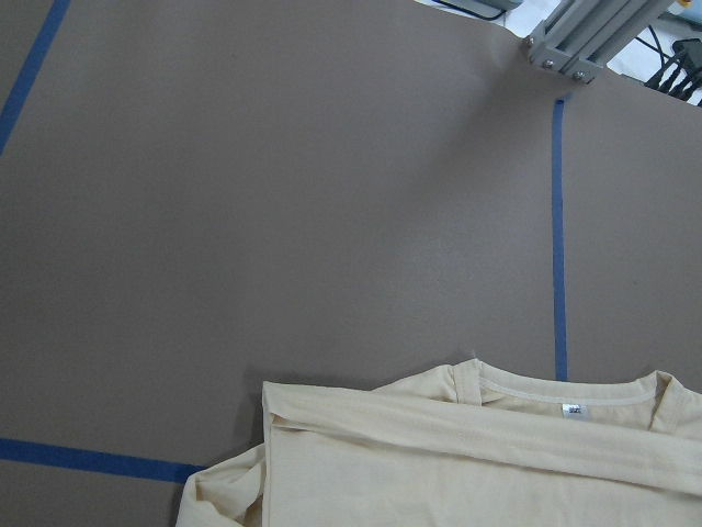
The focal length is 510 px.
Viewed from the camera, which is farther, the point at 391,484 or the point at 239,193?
the point at 239,193

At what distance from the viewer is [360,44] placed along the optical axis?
1.355ft

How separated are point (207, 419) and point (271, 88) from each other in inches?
9.27

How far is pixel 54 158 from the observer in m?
0.314

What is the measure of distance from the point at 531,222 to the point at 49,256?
13.28 inches

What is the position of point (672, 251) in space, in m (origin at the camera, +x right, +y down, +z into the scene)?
(0.277, -0.012, 0.438)

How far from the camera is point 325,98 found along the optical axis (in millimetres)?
387

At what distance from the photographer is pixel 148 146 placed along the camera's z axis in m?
0.334

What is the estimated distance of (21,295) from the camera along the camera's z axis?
28.4 centimetres

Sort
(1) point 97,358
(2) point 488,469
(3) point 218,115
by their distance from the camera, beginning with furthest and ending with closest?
(3) point 218,115 → (2) point 488,469 → (1) point 97,358

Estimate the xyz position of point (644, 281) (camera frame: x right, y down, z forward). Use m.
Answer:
(0.240, 0.012, 0.419)

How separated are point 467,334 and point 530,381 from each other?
0.182 feet

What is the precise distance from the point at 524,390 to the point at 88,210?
309 millimetres

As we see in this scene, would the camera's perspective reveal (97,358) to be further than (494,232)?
No

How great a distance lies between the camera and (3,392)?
267mm

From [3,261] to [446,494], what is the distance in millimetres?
295

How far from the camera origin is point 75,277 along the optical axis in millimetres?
296

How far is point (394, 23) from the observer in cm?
43.0

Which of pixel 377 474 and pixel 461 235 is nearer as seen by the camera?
pixel 377 474

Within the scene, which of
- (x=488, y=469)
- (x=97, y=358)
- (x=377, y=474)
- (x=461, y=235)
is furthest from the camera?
(x=461, y=235)

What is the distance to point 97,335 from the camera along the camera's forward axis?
0.949ft

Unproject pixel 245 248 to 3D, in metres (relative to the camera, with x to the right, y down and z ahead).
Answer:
(-0.069, -0.012, 0.331)

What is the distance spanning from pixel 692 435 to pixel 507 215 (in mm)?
216
